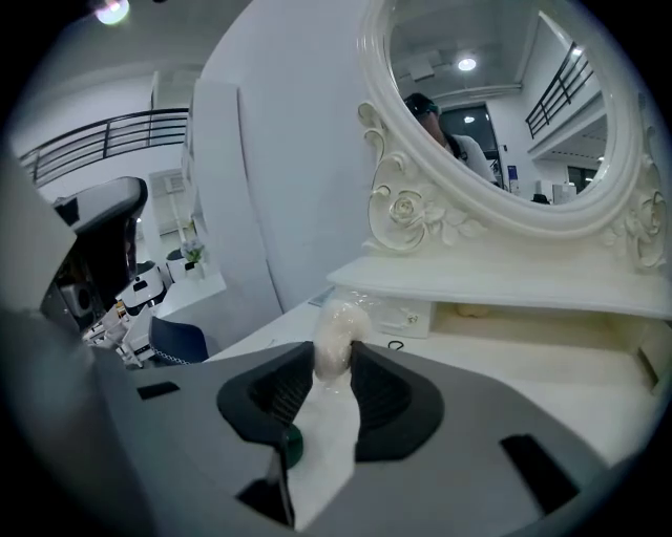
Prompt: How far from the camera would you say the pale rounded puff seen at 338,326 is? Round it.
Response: ~0.11 m.

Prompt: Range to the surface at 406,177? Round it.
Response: ~0.25 m.

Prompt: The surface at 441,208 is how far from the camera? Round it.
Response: ~0.24 m.

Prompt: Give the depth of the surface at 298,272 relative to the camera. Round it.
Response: ~0.65 m.

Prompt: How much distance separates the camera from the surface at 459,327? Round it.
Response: ~0.21 m.

